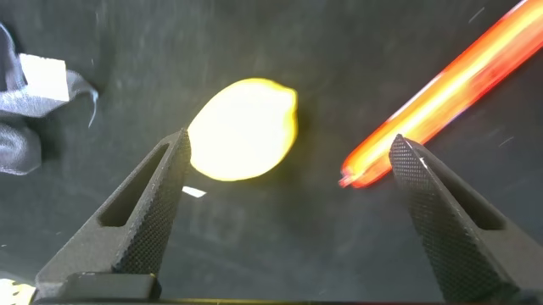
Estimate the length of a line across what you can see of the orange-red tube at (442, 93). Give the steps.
True size ≈ 2.8 cm
Endpoints: (431, 80), (459, 113)
Apparent size = √((459 − 431)² + (113 − 80)²) = 43 px
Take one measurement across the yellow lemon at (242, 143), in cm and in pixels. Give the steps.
True size ≈ 6.6 cm
Endpoints: (241, 81), (243, 178)
Apparent size = √((243 − 241)² + (178 − 81)²) = 97 px
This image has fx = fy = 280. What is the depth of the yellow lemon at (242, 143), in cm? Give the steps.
Depth = focal length × true size ÷ apparent size = 280 × 6.6 ÷ 97 = 19.1 cm
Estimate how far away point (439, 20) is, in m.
0.182
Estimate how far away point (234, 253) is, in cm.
26.8
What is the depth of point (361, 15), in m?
0.190
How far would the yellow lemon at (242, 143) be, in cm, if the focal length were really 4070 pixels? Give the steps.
Depth = focal length × true size ÷ apparent size = 4070 × 6.6 ÷ 97 = 276.9 cm
